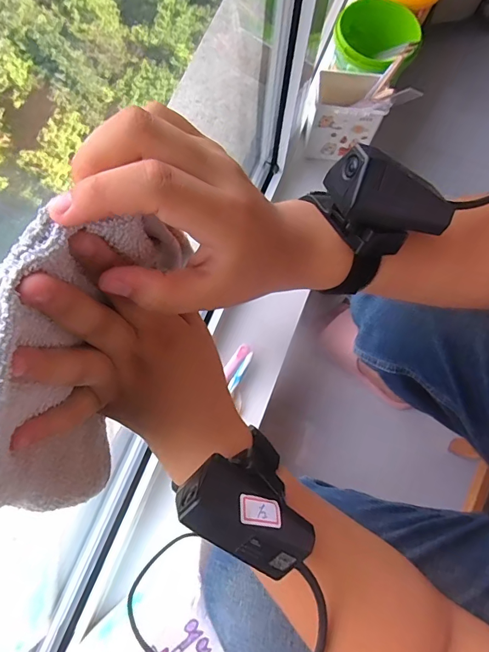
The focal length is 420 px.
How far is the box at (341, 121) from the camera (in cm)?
68.5
